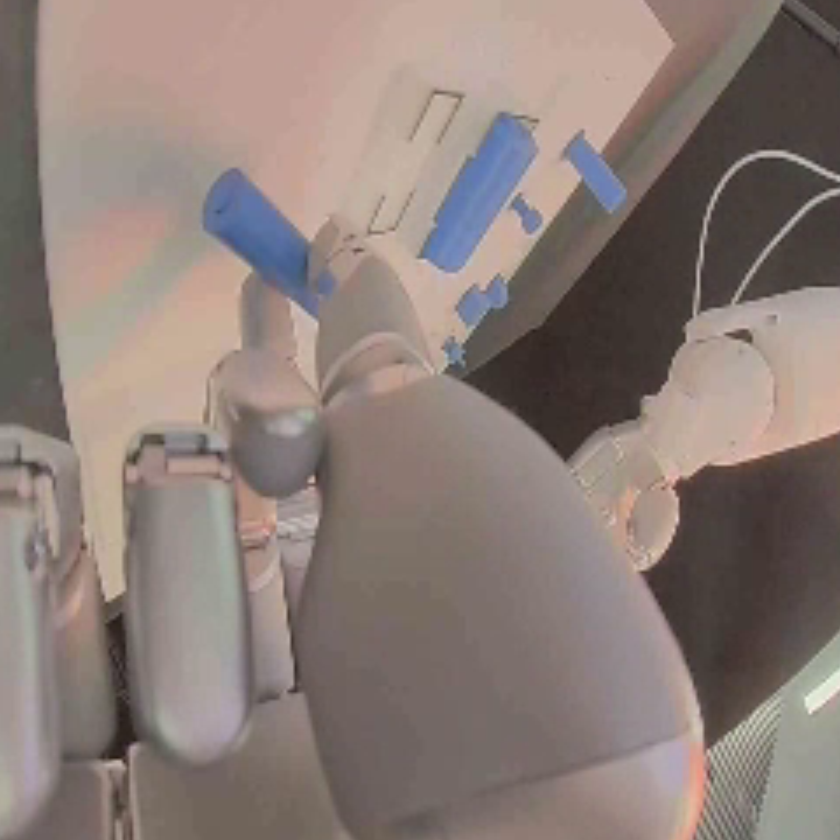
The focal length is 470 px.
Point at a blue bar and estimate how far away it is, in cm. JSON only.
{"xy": [502, 159], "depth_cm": 17.5}
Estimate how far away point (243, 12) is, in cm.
9.4
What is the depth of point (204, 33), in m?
0.09
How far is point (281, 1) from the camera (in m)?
0.10
